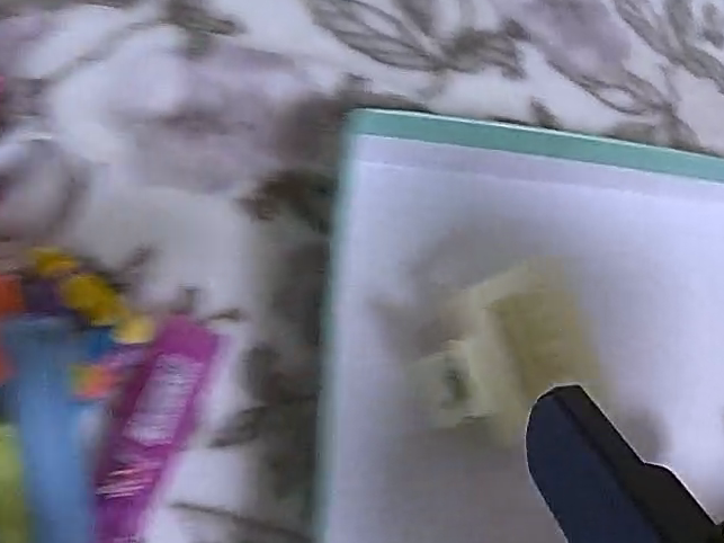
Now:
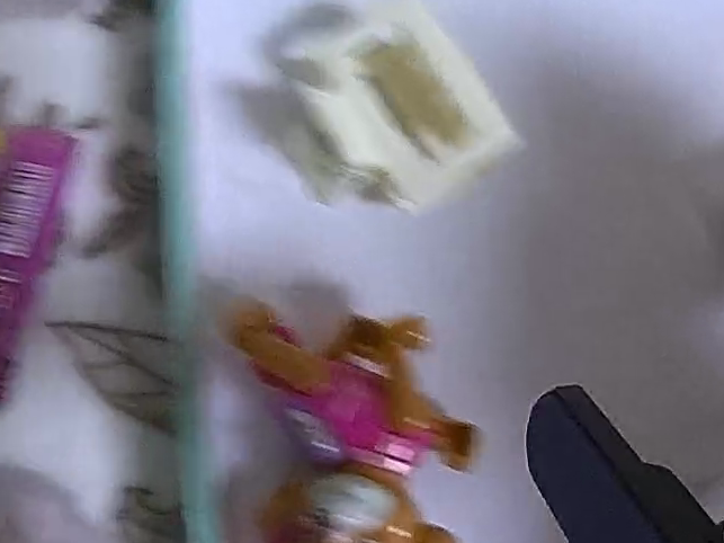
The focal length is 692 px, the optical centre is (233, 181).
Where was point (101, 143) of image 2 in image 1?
[241, 339]
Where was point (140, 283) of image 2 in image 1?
[267, 479]
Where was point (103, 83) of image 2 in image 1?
[247, 276]
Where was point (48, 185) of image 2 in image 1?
[193, 378]
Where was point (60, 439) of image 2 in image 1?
out of view
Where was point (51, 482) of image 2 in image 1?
out of view
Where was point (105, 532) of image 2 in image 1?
out of view
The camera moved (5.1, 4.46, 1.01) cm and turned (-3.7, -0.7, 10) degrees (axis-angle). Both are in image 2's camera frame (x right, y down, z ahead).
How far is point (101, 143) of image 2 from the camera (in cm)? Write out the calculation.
Same point in image 1: (241, 339)
Lens distortion: small
Without the rotation = (241, 339) rotated by (3.7, 0.7, -10) degrees = (272, 288)
Shift in x = 272 − 101 = 171 px
Pixels from centre = 272 − 233 = 39 px
Depth = (focal length × move right − pixels from centre × move ahead) / shift = (692 × 5.1 − 39 × 1.01) / 171 = (3529.2 − 39.39) / 171 = 3489.81 / 171 = 20.4 cm
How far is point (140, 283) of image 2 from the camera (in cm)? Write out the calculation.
Same point in image 1: (267, 479)
Lens distortion: too large to triangulate
Depth by eye ≈ 18.7 cm
